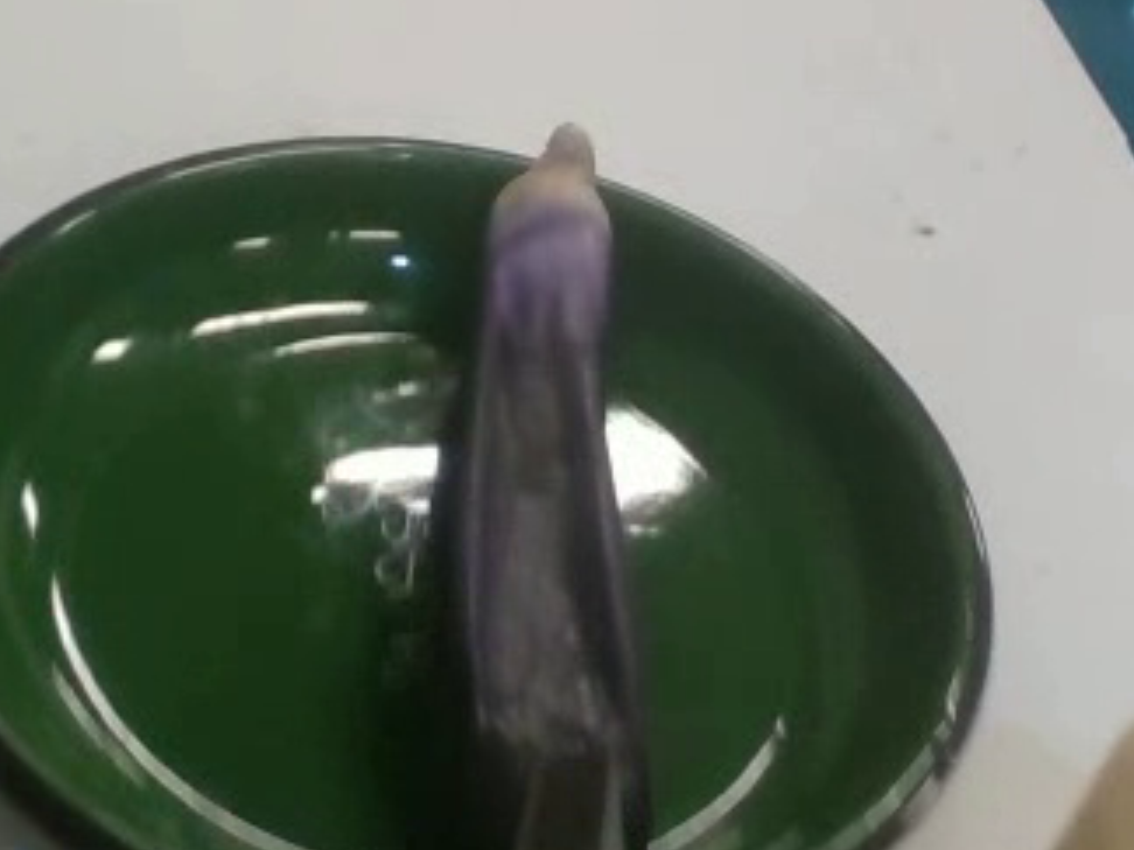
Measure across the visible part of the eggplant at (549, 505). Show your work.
Real size: about 3.2 cm
Edge pixels: (455, 512), (612, 502)
Size in pixels = sqrt((612 - 455)^2 + (512 - 502)^2) = 157 px
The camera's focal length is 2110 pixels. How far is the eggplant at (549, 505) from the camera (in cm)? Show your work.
Distance from the camera = focal length * real size / size in pixels = 2110 * 3.2 / 157 = 43.0 cm
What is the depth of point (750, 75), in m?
0.628
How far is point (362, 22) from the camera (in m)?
0.597
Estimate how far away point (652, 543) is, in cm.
47.4
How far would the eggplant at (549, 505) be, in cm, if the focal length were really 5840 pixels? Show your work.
Distance from the camera = focal length * real size / size in pixels = 5840 * 3.2 / 157 = 119.0 cm
